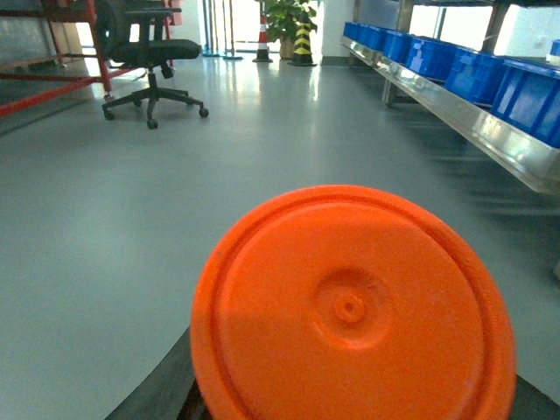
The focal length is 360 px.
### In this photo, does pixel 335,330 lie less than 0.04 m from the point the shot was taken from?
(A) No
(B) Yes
A

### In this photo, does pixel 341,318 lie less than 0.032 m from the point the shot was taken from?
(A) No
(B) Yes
A

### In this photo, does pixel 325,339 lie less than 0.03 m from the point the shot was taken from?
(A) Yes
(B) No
B

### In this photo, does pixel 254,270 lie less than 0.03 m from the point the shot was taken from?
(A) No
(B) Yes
A

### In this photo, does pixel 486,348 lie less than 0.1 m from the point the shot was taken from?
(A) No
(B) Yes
B

